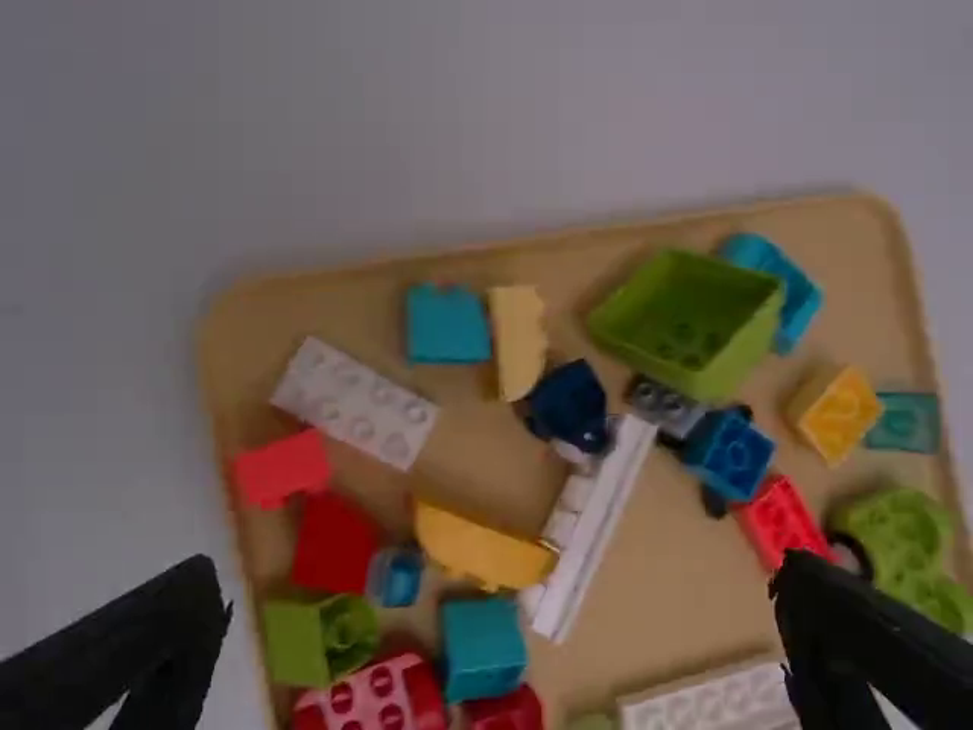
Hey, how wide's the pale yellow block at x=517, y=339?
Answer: 2.4 cm
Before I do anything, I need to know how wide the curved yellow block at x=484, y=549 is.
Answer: 2.2 cm
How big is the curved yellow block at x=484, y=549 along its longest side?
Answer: 5.9 cm
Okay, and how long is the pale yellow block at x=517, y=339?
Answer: 4.6 cm
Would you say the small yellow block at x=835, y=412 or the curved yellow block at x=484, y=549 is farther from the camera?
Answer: the small yellow block
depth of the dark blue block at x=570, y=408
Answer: 25.5 cm
